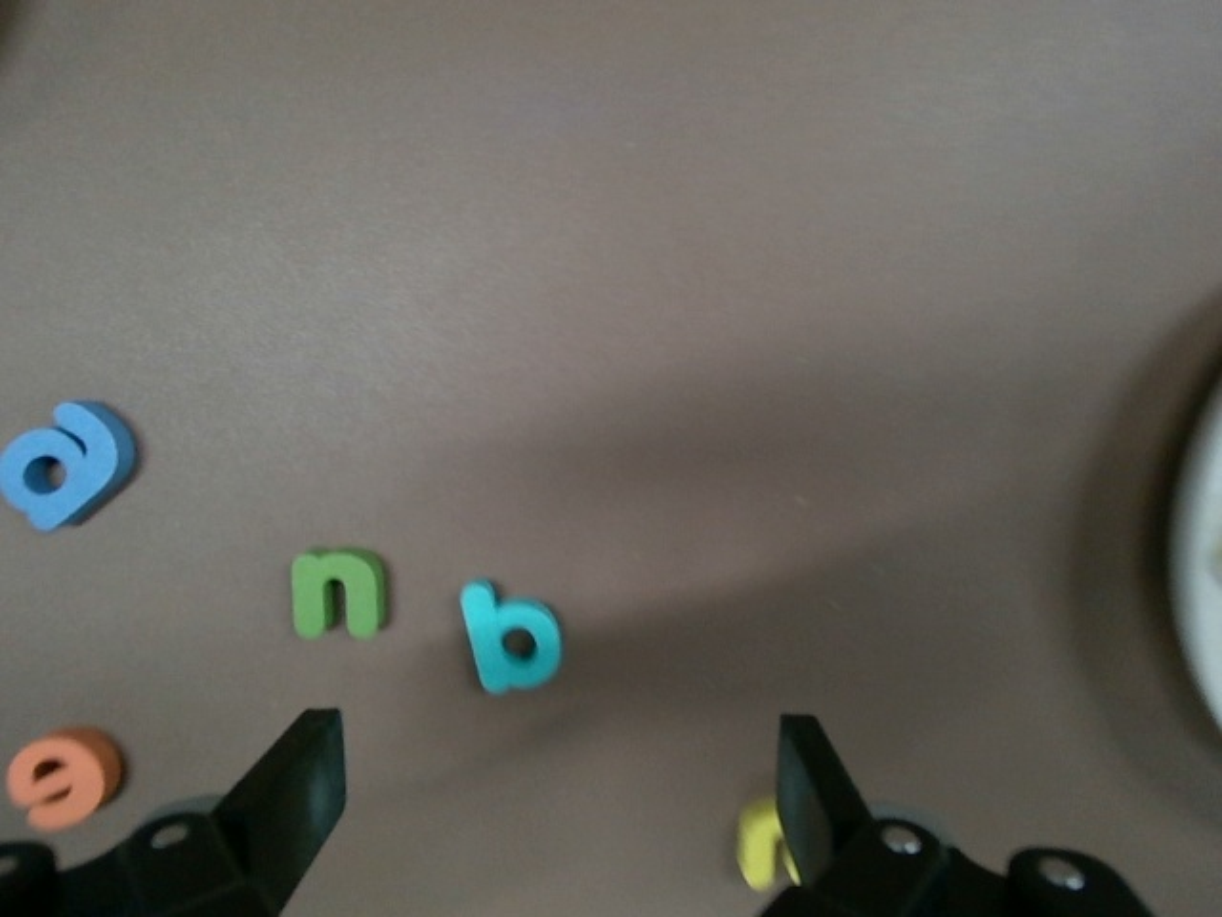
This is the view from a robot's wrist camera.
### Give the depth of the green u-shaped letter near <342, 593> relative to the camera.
roughly 8.3 inches

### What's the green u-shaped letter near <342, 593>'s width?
roughly 1.0 inches

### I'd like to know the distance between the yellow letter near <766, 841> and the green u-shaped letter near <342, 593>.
roughly 5.7 inches

